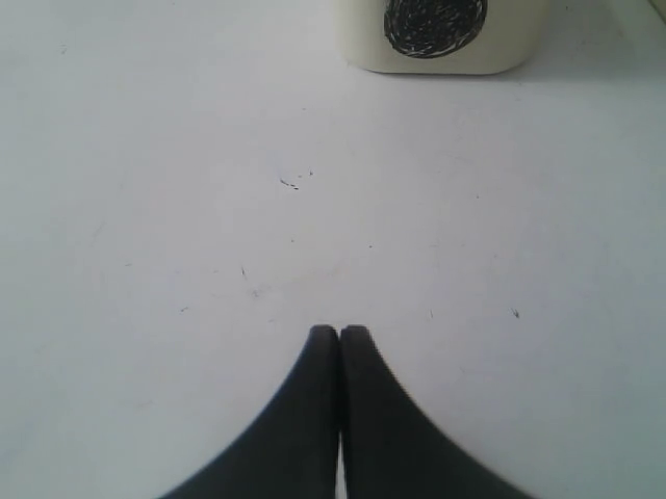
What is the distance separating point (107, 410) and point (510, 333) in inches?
6.66

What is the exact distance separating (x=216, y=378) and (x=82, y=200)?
0.449 feet

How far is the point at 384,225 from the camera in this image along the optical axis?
0.269 metres

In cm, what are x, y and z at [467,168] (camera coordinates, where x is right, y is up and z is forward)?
(7.9, 3.4, 29.9)

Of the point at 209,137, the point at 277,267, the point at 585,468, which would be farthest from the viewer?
the point at 209,137

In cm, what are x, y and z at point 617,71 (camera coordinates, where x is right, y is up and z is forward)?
(20.2, 11.0, 36.5)

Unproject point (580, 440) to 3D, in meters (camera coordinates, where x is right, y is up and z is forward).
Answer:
(0.093, -0.080, 0.194)

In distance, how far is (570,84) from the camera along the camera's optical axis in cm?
35.3

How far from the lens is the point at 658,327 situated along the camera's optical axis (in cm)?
22.8

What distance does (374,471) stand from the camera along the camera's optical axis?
6.4 centimetres

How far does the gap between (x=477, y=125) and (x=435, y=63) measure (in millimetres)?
52

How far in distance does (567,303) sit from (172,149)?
23.1 centimetres

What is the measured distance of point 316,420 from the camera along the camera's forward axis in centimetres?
7.8

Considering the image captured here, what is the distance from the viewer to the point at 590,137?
0.317 m

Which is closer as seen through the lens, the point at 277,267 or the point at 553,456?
the point at 553,456

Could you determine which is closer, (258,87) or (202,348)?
(202,348)

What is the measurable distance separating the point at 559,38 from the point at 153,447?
1.259 feet

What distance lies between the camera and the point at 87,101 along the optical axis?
0.340m

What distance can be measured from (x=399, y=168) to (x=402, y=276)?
0.078 m

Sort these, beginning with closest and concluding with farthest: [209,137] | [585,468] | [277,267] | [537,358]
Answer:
[585,468] → [537,358] → [277,267] → [209,137]

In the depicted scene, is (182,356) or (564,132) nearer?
(182,356)

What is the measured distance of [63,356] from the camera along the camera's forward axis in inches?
8.57

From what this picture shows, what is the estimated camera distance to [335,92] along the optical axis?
347mm
